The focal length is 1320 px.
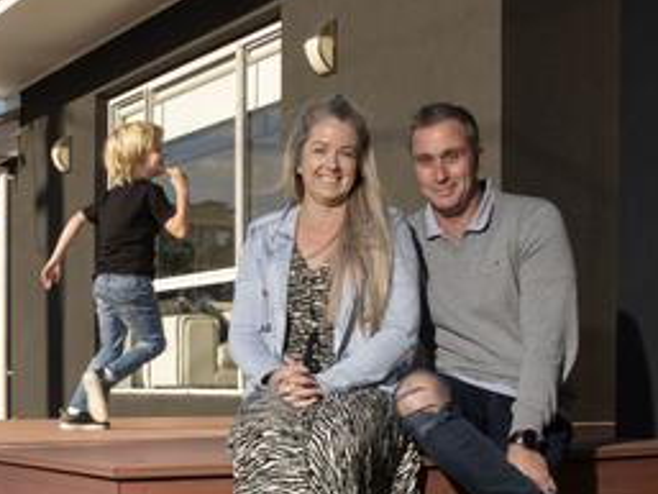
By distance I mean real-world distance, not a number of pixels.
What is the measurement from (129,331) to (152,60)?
253 centimetres

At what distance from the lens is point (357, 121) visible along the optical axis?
352 centimetres

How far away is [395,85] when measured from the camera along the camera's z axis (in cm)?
604

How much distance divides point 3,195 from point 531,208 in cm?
773

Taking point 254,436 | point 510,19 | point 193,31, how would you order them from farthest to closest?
1. point 193,31
2. point 510,19
3. point 254,436

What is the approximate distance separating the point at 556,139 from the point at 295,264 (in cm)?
246

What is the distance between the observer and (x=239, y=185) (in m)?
7.22

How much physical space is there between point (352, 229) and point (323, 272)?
14 cm

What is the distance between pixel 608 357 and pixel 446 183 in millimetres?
2653

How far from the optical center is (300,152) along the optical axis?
356 centimetres

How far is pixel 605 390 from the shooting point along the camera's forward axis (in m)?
5.96

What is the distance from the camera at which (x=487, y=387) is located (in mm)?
3629

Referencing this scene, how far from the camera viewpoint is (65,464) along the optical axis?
11.4 feet

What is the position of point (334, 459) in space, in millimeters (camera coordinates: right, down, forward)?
(12, 511, 3156)

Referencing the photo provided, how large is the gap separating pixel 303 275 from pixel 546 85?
8.10 ft

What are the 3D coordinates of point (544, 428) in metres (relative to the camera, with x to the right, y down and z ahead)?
(0.55, 0.47, 3.42)

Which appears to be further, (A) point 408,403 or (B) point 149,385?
(B) point 149,385

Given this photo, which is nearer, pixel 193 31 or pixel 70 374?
pixel 193 31

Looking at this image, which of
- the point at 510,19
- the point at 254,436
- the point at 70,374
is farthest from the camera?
the point at 70,374

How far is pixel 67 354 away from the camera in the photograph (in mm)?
9298

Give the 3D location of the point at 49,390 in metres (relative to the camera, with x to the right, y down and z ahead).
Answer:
(-2.08, 1.07, 9.65)

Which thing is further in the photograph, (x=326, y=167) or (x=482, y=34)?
(x=482, y=34)

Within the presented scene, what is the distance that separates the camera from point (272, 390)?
3.33 m
